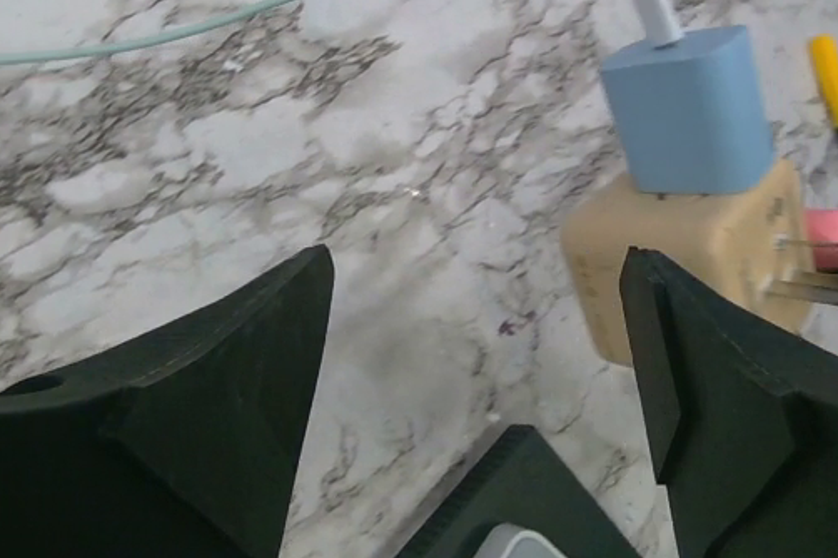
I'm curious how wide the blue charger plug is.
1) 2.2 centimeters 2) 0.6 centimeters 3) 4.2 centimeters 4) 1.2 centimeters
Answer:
3
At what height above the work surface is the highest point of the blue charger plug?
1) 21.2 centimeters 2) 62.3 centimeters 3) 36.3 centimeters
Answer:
1
